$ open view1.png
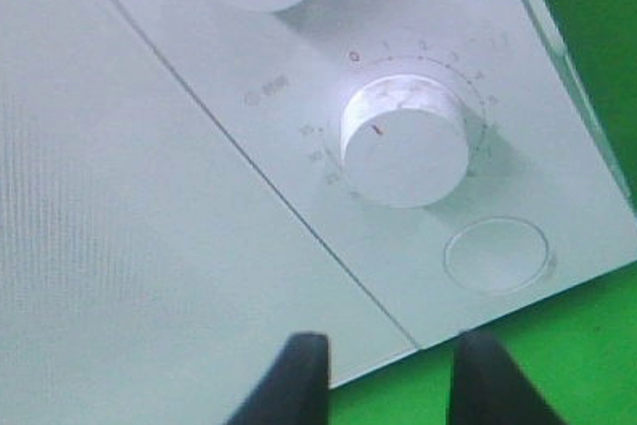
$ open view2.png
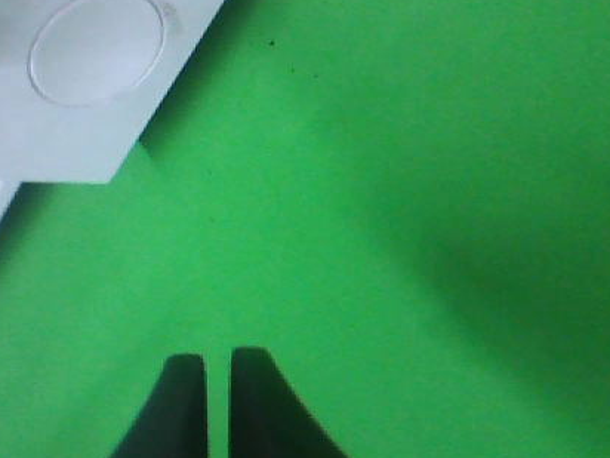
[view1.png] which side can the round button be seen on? right
